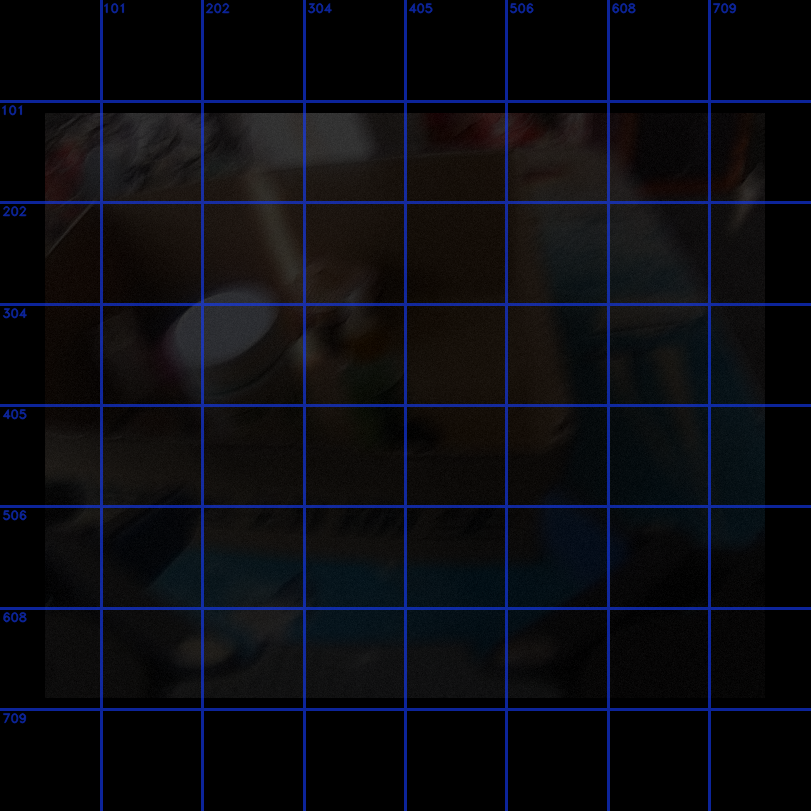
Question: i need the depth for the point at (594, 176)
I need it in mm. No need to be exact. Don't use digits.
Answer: Five hundred fourteen millimetres.

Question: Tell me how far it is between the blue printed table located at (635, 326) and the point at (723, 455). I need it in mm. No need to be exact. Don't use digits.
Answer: One hundred twenty millimetres.

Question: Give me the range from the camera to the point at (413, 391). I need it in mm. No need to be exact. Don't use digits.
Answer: Three hundred fifty-two millimetres.

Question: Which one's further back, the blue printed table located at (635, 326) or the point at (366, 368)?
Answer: The blue printed table located at (635, 326).

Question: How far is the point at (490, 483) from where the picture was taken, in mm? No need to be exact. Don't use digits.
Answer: Two hundred millimetres.

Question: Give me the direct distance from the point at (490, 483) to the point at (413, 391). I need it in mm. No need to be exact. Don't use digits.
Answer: One hundred fifty-nine millimetres.

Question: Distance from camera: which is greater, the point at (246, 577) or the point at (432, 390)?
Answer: The point at (432, 390).

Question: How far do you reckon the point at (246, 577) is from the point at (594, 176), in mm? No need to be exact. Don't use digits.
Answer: Four hundred ninety-five millimetres.

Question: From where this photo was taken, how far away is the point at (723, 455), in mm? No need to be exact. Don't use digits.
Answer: Two hundred ninety-five millimetres.

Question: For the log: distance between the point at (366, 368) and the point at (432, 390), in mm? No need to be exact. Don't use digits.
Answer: Eighty-two millimetres.

